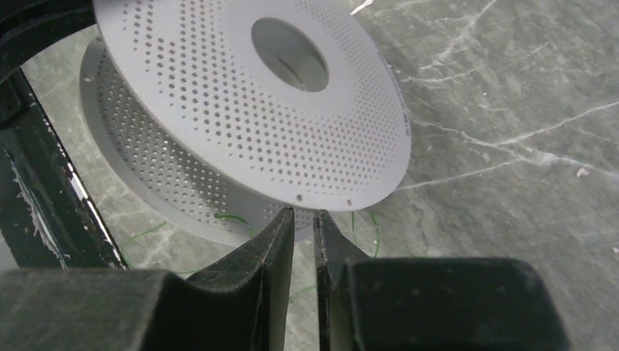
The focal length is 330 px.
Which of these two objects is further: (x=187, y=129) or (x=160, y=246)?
(x=160, y=246)

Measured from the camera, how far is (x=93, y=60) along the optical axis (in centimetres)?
18.1

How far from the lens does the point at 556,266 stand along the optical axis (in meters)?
0.30

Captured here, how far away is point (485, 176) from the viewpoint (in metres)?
0.31

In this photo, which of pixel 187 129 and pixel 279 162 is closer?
pixel 187 129

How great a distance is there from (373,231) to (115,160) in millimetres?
239

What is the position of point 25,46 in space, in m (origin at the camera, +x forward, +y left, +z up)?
(0.122, 0.104, 0.048)

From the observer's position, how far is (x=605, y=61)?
0.983ft

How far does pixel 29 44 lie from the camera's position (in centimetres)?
12.3

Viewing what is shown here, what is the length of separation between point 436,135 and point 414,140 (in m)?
0.02

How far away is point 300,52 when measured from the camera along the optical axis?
0.21m

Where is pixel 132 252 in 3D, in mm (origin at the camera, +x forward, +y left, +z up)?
(373, 201, -88)

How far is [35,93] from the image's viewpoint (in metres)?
0.40

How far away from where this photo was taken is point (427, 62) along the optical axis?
327 mm

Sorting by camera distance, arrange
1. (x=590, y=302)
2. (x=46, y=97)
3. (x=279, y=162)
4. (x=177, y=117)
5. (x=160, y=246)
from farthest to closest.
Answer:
(x=46, y=97), (x=160, y=246), (x=590, y=302), (x=279, y=162), (x=177, y=117)

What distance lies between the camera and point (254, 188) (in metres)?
0.13

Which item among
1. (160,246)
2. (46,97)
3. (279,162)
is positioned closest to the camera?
(279,162)

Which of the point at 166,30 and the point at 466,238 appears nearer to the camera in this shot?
the point at 166,30

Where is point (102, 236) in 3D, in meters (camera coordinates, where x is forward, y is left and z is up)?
(0.379, 0.238, -0.071)

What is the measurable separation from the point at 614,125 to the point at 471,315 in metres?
0.39

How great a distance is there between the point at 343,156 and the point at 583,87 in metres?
0.28

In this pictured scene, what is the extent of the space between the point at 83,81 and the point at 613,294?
1.464ft

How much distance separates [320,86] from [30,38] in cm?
13.5
